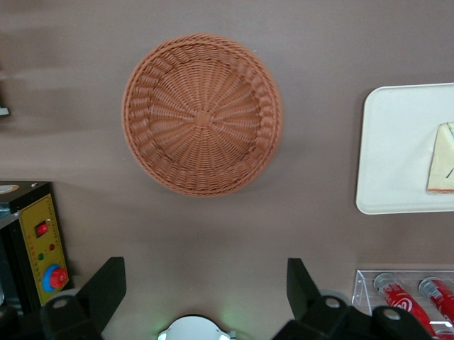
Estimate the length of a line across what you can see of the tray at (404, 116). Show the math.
True span ≈ 26.8 cm
Edge pixels: (405, 86), (405, 212)
Apparent span = 212 - 86 = 126 px
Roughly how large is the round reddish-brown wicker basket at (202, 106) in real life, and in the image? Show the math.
True span ≈ 28.9 cm
Edge pixels: (202, 34), (202, 195)
Apparent span = 195 - 34 = 161 px
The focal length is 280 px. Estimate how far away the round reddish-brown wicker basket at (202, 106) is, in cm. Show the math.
Distance = focal length × true span / apparent span = 280 × 28.9 / 161 = 50.3 cm
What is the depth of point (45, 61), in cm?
53.0
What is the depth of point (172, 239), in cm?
64.0
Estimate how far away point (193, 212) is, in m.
0.618
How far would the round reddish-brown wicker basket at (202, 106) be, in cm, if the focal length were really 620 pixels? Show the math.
Distance = focal length × true span / apparent span = 620 × 28.9 / 161 = 111.3 cm
